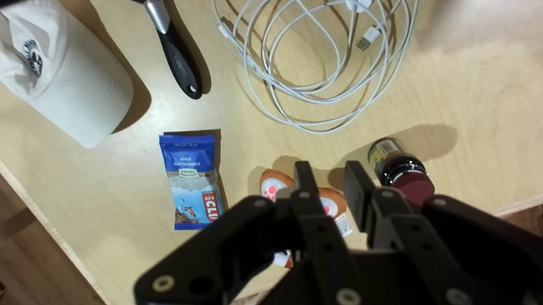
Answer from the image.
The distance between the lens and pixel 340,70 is 14.2 inches.
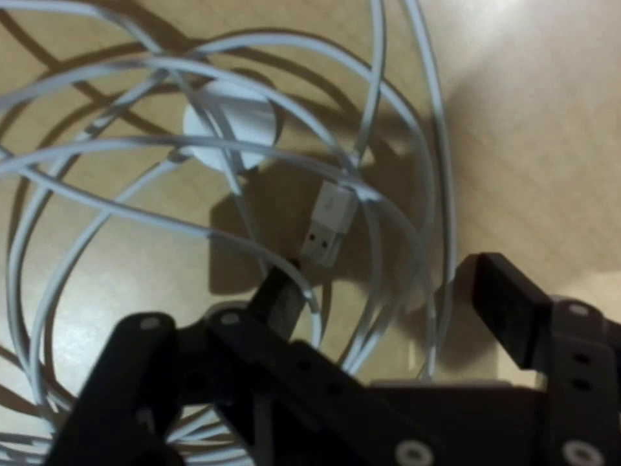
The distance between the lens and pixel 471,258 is 6.8 inches.
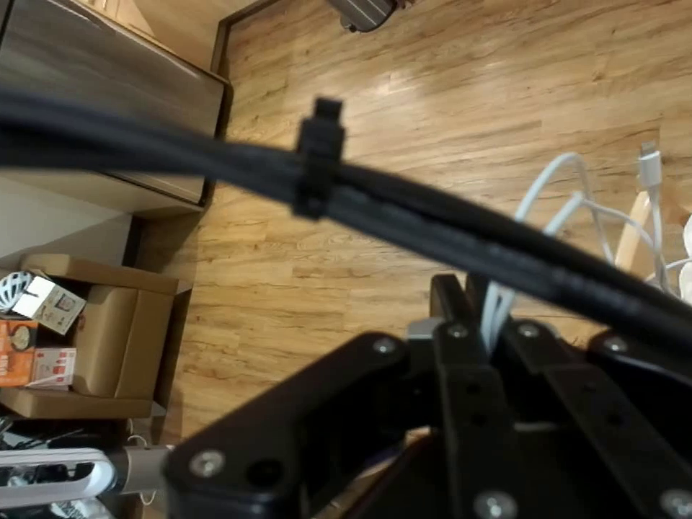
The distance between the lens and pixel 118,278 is 118.9 inches.
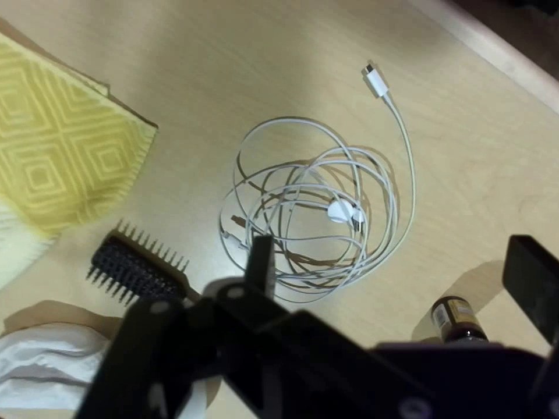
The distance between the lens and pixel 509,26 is 43.2 inches.
